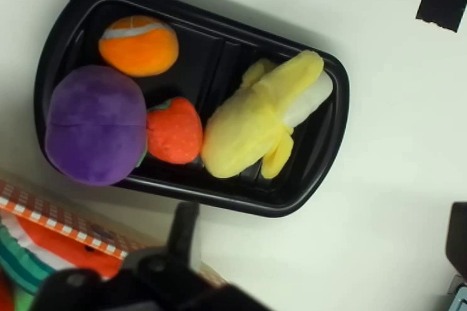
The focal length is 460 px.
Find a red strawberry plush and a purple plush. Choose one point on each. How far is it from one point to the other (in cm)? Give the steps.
Red strawberry plush: pixel (173, 121), depth ≈ 35.0 cm
Purple plush: pixel (95, 142), depth ≈ 30.7 cm
Offset across the image ≈ 4.9 cm
Depth offset = 35.0 - 30.7 = 4.3 cm
Distance = √(offset across the image² + depth offset²) = √(4.9² + 4.3²) = 6.5 cm
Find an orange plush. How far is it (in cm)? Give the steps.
Location: (137, 44)
Opposite edges: (98, 46), (178, 46)
Size in the image = 178 - 98 = 80 px
Physical size ≈ 5.7 cm
Distance from the camera = focal length × physical size / size in the image = 460 × 5.7 / 80 = 32.8 cm
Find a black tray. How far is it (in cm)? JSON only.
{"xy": [221, 44], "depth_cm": 38.8}
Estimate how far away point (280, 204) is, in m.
0.423
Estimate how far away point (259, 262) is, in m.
0.469
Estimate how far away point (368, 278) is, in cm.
51.0
